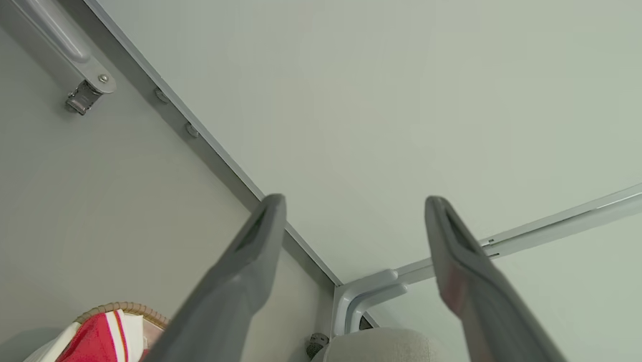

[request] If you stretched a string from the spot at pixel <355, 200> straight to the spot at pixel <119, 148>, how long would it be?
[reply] ~483 millimetres
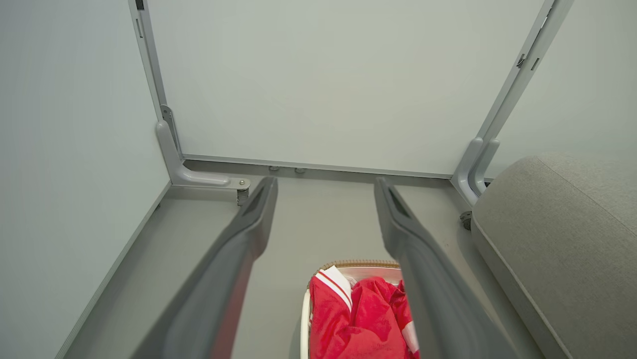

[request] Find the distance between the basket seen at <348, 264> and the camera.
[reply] ~453 millimetres
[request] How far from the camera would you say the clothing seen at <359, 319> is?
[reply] ~393 millimetres
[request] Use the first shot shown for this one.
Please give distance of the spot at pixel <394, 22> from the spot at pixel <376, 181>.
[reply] ~329 millimetres
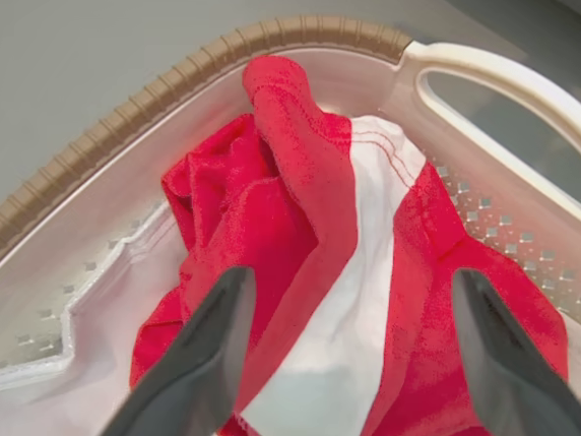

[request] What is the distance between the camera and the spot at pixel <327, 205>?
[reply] ~156 millimetres
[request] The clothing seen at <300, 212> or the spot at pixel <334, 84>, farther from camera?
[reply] the spot at pixel <334, 84>
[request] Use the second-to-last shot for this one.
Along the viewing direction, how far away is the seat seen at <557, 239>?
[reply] ~441 millimetres
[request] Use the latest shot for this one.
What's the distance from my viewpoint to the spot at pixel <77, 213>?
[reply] ~195 millimetres
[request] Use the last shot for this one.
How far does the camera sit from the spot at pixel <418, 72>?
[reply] ~200 millimetres
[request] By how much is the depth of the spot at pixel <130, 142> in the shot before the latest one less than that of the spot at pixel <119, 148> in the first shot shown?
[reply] 167 millimetres
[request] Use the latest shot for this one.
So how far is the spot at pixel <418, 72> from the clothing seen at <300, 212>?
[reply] ~83 millimetres
